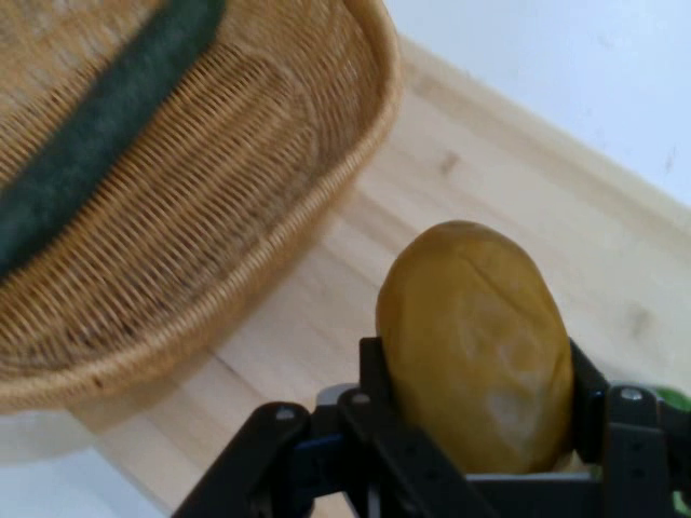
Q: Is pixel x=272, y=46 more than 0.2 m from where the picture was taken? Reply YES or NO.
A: YES.
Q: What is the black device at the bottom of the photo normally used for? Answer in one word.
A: Gripping
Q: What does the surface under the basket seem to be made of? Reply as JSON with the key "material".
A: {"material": "wood"}
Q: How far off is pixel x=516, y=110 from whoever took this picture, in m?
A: 0.473 m.
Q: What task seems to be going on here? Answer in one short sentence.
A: A gripper is holding a yellow-brown item, perhaps to move it into or out of the basket.
